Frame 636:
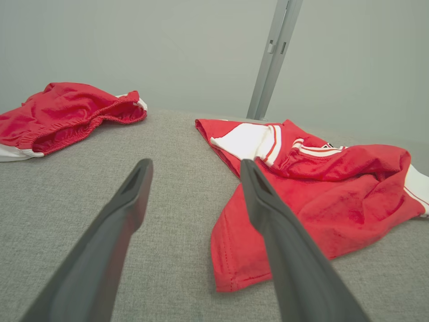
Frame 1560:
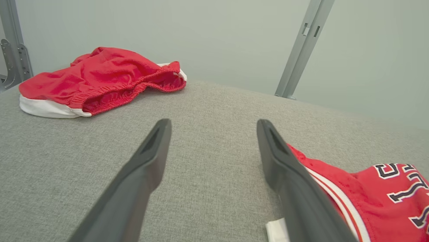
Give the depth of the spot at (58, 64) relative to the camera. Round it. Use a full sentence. The spot at (58, 64) has a depth from the camera of 0.72 m.
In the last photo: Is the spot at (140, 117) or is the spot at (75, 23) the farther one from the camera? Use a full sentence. Between the spot at (140, 117) and the spot at (75, 23), the greater distance from the camera belongs to the spot at (75, 23).
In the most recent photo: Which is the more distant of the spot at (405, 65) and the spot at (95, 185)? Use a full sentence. Of the spot at (405, 65) and the spot at (95, 185), the one farther from the camera is the spot at (405, 65).
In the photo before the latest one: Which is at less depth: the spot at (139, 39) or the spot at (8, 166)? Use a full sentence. Of the spot at (139, 39) and the spot at (8, 166), nearest the camera position is the spot at (8, 166).
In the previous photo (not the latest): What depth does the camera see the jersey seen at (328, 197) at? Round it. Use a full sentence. Relative to the camera, the jersey seen at (328, 197) sits at a depth of 0.24 m.
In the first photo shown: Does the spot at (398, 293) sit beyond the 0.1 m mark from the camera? Yes
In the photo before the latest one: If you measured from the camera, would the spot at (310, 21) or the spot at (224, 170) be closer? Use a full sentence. Between the spot at (310, 21) and the spot at (224, 170), the one that comes first in depth is the spot at (224, 170).
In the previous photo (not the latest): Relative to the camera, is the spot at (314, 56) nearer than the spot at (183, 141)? No
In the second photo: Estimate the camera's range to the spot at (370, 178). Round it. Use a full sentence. Looking through the camera, the spot at (370, 178) is about 0.24 m away.
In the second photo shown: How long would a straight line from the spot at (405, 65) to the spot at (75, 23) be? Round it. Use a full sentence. The actual distance between the spot at (405, 65) and the spot at (75, 23) is close to 1.04 m.
